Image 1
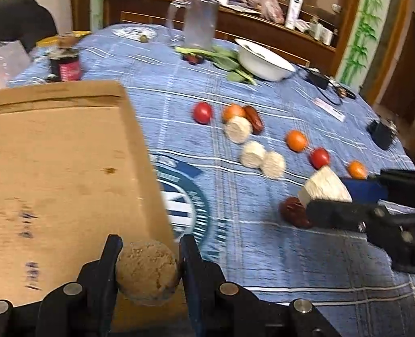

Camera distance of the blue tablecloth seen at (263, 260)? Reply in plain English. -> It's 21.3 centimeters away.
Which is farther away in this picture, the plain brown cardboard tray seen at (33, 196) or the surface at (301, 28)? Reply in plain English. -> The surface at (301, 28) sits farther back.
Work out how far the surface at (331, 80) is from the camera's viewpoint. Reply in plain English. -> I'd estimate 71.9 centimeters.
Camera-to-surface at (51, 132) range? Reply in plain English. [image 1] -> About 25.3 centimeters.
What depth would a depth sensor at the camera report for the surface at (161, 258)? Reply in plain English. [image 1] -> The camera is 9.3 centimeters from the surface at (161, 258).
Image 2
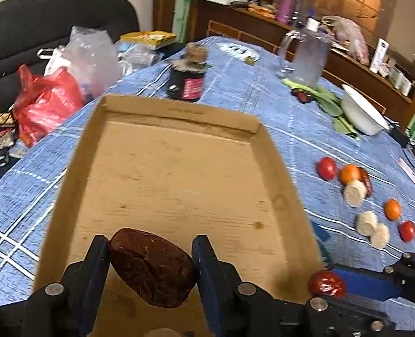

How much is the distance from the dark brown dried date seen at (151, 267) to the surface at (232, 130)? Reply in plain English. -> roughly 25.1 centimeters
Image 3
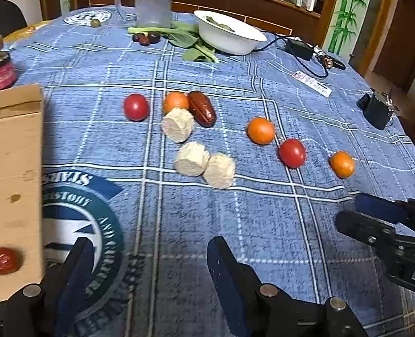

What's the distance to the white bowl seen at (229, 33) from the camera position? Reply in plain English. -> That's 39.4 centimeters.
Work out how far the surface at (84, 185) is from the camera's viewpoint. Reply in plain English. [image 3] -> Depth: 20.3 centimeters.
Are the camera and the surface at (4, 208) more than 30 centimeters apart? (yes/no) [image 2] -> No.
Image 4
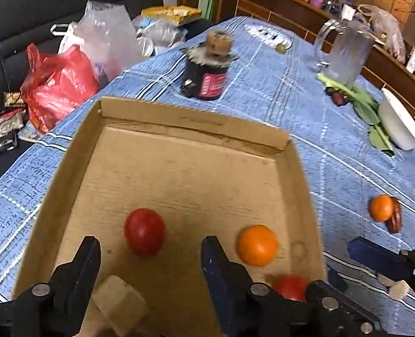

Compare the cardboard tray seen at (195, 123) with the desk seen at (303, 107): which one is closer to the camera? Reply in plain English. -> The cardboard tray is nearer the lens.
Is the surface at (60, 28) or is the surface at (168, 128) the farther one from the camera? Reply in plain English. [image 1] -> The surface at (60, 28) is deeper.
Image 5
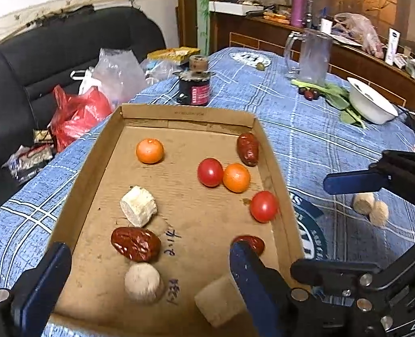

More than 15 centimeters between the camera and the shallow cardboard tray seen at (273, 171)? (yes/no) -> Yes.
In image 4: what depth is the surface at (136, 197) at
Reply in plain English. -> Roughly 19.8 centimeters.
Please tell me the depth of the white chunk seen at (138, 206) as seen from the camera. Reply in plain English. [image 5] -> Close to 21.0 centimeters.
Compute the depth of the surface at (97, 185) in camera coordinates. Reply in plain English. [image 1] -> The depth is 21.7 centimeters.
